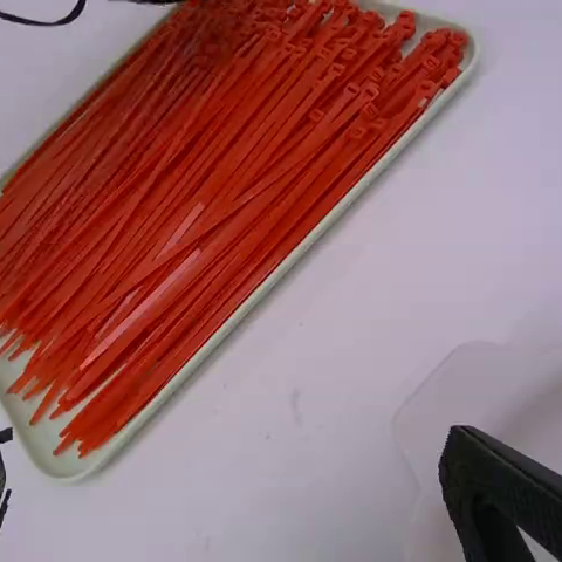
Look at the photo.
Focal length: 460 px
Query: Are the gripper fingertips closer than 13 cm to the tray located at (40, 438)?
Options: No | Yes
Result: No
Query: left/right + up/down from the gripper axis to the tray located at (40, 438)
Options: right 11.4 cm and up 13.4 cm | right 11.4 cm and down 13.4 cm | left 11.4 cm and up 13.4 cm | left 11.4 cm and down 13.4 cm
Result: left 11.4 cm and down 13.4 cm
